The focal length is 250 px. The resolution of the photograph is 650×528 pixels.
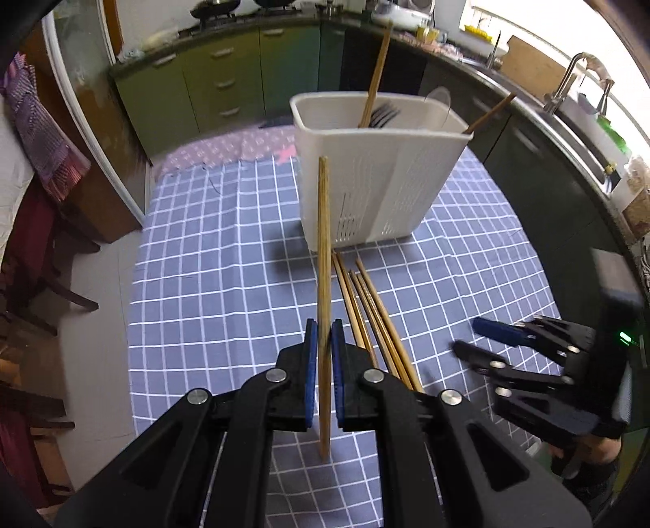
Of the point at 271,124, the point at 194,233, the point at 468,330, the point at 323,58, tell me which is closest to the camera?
the point at 468,330

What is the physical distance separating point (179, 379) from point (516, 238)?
49.6cm

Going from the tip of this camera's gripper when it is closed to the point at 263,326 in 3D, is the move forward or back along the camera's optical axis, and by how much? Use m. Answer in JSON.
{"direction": "forward", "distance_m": 0.108}

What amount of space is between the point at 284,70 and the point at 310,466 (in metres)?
1.795

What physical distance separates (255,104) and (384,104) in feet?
5.260

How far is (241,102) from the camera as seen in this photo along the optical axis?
131.0 cm

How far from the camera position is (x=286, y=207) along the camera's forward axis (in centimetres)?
30.7

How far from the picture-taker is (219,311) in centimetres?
24.2

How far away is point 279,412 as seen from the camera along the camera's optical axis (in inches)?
2.63

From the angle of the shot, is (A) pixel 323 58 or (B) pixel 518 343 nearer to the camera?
(B) pixel 518 343

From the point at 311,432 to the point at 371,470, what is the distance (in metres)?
0.073

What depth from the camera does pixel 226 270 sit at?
264 millimetres

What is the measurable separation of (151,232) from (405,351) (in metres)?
0.345

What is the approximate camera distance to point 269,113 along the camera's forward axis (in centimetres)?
149.4

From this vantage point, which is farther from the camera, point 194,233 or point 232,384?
point 194,233

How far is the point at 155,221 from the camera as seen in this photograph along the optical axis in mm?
290

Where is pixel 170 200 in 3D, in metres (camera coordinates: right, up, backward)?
(-0.224, 0.096, -0.309)

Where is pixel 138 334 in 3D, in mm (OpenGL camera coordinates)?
(-210, -78, -220)

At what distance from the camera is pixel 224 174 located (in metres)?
0.332

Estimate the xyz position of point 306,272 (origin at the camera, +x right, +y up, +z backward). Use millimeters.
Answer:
(-17, -7, -268)

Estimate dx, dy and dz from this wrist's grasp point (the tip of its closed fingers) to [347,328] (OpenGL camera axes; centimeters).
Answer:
(2.5, -2.7, -11.2)

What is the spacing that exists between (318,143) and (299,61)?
1.632 metres

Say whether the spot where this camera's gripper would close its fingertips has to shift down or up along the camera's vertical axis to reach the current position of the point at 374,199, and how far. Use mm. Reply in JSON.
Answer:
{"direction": "up", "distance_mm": 94}

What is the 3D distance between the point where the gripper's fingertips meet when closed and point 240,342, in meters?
0.134

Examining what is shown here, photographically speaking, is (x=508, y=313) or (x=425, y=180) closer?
(x=425, y=180)

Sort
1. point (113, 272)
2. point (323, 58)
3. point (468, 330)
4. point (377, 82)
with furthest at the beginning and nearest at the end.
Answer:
1. point (323, 58)
2. point (113, 272)
3. point (468, 330)
4. point (377, 82)

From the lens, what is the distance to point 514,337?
6.44 inches
